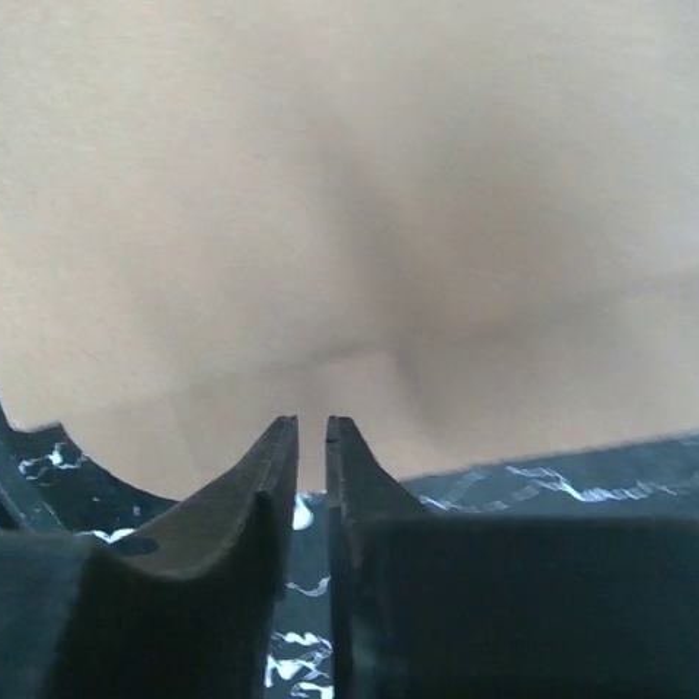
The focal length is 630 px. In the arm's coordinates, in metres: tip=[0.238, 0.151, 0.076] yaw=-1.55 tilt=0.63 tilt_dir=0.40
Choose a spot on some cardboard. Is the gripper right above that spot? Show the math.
Cardboard: at (356, 207)
Going straight down, the gripper lands at: (364, 357)
Error right in the picture ≈ 0.013 m
Error up in the picture ≈ 0.052 m
Picture right, in the arm's axes = (cos(yaw), sin(yaw)) = (cos(-1.55), sin(-1.55)) = (0.021, -1.000)
Picture up, in the arm's axes = (-sin(yaw), cos(yaw)) = (1.000, 0.021)
Move = error right × picture right + error up × picture up = 0.013 × (0.021, -1.000) + 0.052 × (1.000, 0.021) = (0.052, -0.012) m
Target = tip + move = (0.238, 0.151) + (0.052, -0.012) = (0.290, 0.139) m
Length of the move = √(0.052² + (-0.012)²) = 0.053 m
Lined up (within 0.02 m)? 0.053 ≥ 0.02, so no
